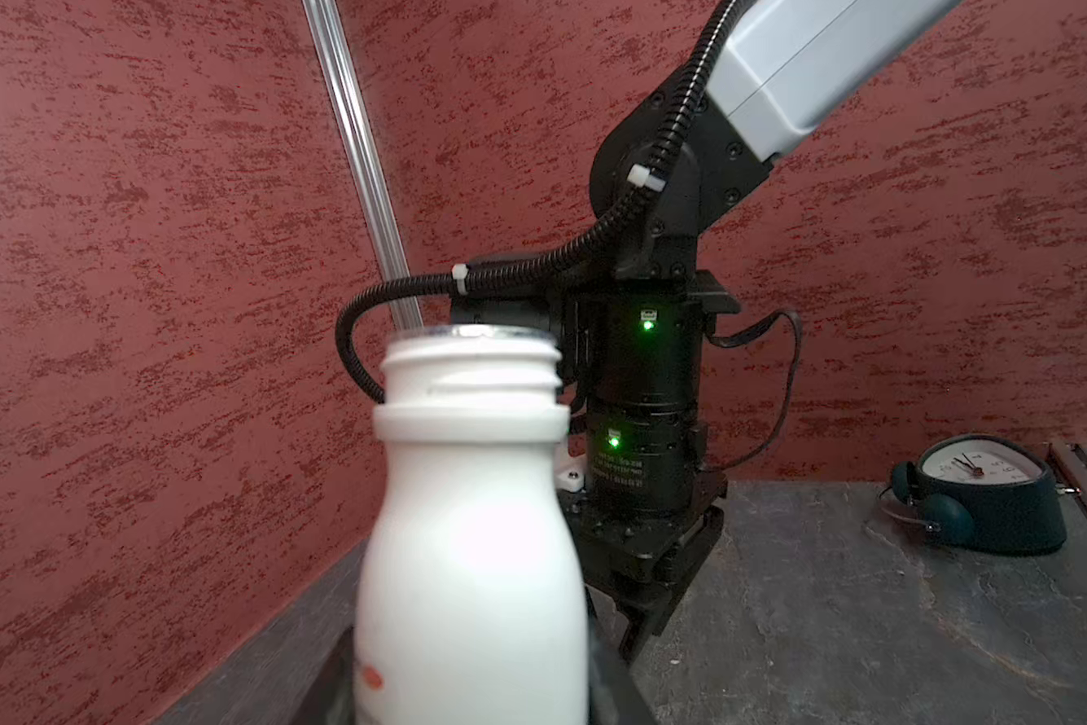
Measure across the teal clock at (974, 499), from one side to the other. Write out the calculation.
Real size ≈ 9.7 cm
Edges: (967, 551), (985, 433)
Apparent size = √((985 − 967)² + (551 − 433)²) = 119 px
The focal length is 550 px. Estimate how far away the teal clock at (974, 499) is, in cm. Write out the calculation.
Distance = focal length × real size ÷ apparent size = 550 × 9.7 ÷ 119 = 44.8 cm
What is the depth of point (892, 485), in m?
0.481
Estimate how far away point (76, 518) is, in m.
0.505
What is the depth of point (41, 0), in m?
0.525
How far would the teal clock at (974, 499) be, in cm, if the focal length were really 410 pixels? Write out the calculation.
Distance = focal length × real size ÷ apparent size = 410 × 9.7 ÷ 119 = 33.4 cm
